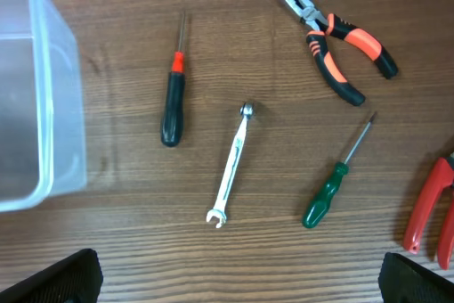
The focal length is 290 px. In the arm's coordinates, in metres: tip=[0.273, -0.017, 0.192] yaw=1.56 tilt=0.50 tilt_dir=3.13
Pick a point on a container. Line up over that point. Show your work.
Container: pixel (21, 136)
Going straight down, the gripper lands at: (239, 208)
Gap right in the picture ≈ -0.239 m
Gap up in the picture ≈ 0.073 m
Picture right, in the arm's axes = (cos(yaw), sin(yaw)) = (cos(1.56), sin(1.56)) = (0.011, 1.000)
Picture up, in the arm's axes = (-sin(yaw), cos(yaw)) = (-1.000, 0.011)
Move = gap right × picture right + gap up × picture up = -0.239 × (0.011, 1.000) + 0.073 × (-1.000, 0.011) = (-0.076, -0.238) m
Target = tip + move = (0.273, -0.017) + (-0.076, -0.238) = (0.197, -0.255) m
Length of the move = √((-0.076)² + (-0.238)²) = 0.250 m
Lined up already (within 0.02 m)? 0.250 ≥ 0.02, so no
